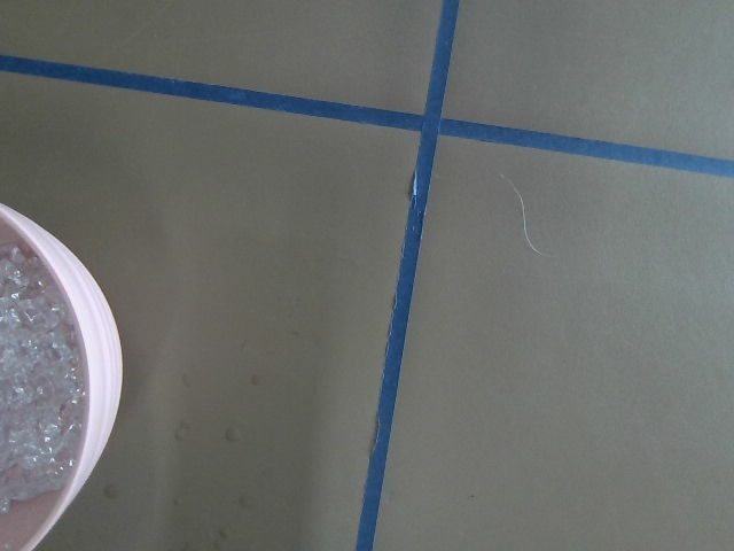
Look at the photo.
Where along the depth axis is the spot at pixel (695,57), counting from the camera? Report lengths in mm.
~320 mm
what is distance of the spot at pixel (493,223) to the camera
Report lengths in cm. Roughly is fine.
~32 cm
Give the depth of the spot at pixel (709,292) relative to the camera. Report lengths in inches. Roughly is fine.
~13 in
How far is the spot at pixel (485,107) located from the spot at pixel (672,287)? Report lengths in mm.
~158 mm
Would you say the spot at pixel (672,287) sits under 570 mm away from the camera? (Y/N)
Y
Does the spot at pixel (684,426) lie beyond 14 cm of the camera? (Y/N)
Y
